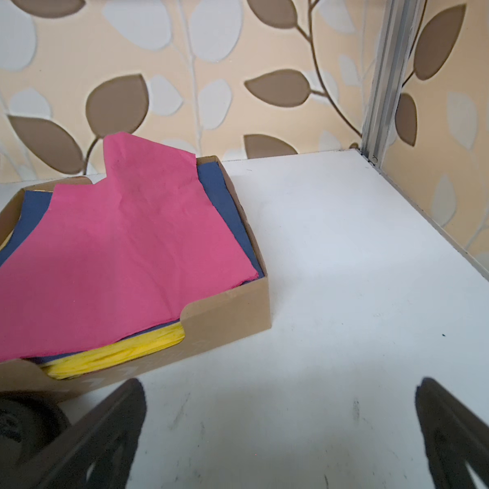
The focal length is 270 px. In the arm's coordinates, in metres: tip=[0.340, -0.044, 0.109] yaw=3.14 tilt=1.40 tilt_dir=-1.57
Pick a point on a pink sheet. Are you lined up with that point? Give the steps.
Pink sheet: pixel (130, 248)
Going straight down, the gripper lands at: (281, 487)
Error right in the image ≈ -0.111 m
Error up in the image ≈ 0.113 m
Image right, in the arm's axes = (cos(yaw), sin(yaw)) = (cos(3.14), sin(3.14)) = (-1.000, 0.002)
Image up, in the arm's axes = (-sin(yaw), cos(yaw)) = (-0.002, -1.000)
Move = error right × image right + error up × image up = -0.111 × (-1.000, 0.002) + 0.113 × (-0.002, -1.000) = (0.111, -0.113) m
Target = tip + move = (0.340, -0.044) + (0.111, -0.113) = (0.451, -0.157) m
Length of the move = √(0.111² + (-0.113)²) = 0.158 m
Lined up (within 0.02 m)? 0.158 ≥ 0.02, so no
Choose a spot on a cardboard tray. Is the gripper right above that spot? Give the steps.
Cardboard tray: pixel (228, 316)
Going straight down, the gripper lands at: (281, 487)
Error right in the image ≈ -0.037 m
Error up in the image ≈ 0.082 m
Image right, in the arm's axes = (cos(yaw), sin(yaw)) = (cos(3.14), sin(3.14)) = (-1.000, 0.002)
Image up, in the arm's axes = (-sin(yaw), cos(yaw)) = (-0.002, -1.000)
Move = error right × image right + error up × image up = -0.037 × (-1.000, 0.002) + 0.082 × (-0.002, -1.000) = (0.037, -0.082) m
Target = tip + move = (0.340, -0.044) + (0.037, -0.082) = (0.377, -0.126) m
Length of the move = √(0.037² + (-0.082)²) = 0.090 m
Lined up (within 0.02 m)? 0.090 ≥ 0.02, so no
